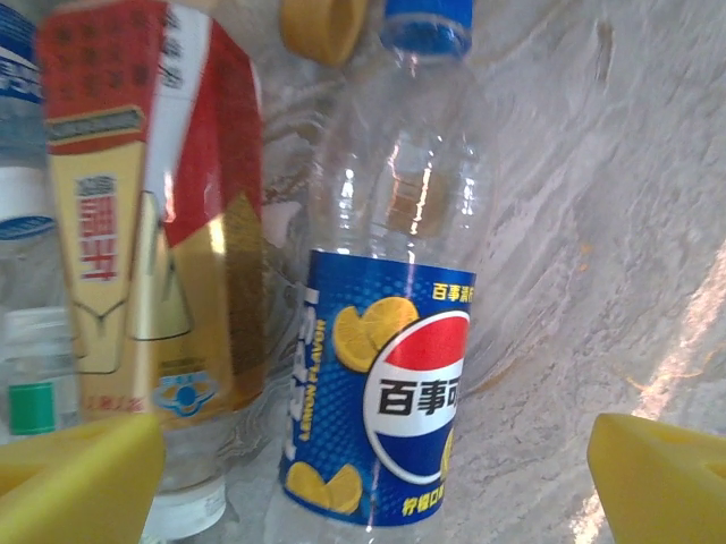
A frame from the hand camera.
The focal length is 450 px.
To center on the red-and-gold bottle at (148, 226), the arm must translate left.
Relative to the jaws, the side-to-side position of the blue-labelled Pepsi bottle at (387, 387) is 0.3 cm right.
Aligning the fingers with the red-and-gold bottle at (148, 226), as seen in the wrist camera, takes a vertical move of 2.6 cm up.
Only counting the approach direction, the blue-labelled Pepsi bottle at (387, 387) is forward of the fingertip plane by 2.5 cm.
